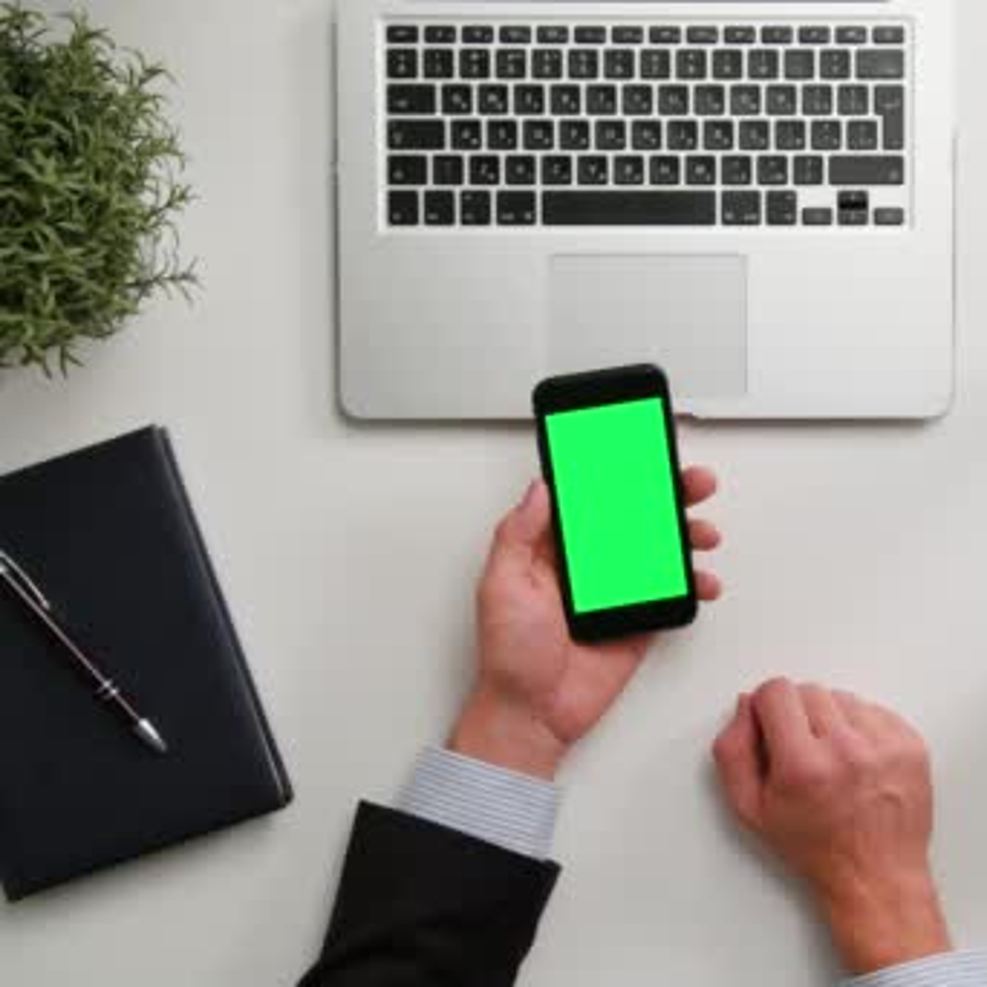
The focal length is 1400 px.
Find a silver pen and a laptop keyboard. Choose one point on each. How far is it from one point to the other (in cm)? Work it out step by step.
Silver pen: at (73, 650), depth: about 71.6 cm
Laptop keyboard: at (642, 125), depth: about 72.4 cm
Offset in the image plane: about 39.7 cm
Depth offset = 72.4 - 71.6 = 0.8 cm
Total distance = sqrt(offset in the image plane^2 + depth offset^2) = sqrt(39.7^2 + 0.8^2) = 39.7 cm
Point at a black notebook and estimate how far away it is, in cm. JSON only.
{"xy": [122, 624], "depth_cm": 72.5}
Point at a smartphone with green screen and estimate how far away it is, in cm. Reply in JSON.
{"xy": [616, 500], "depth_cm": 71.4}
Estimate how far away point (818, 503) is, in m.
0.749
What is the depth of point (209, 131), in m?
0.741
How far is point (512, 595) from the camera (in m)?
0.712
